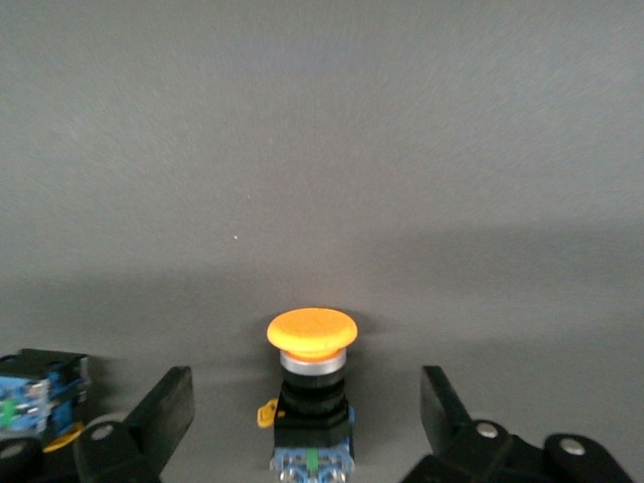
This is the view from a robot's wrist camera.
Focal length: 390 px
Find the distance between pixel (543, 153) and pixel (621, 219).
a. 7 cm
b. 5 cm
b.
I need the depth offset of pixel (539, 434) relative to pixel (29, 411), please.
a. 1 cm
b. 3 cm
b.
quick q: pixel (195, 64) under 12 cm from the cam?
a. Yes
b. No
b.
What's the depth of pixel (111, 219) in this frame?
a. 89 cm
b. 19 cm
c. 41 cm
b.
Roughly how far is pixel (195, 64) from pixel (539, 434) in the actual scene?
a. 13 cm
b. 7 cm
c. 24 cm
c.
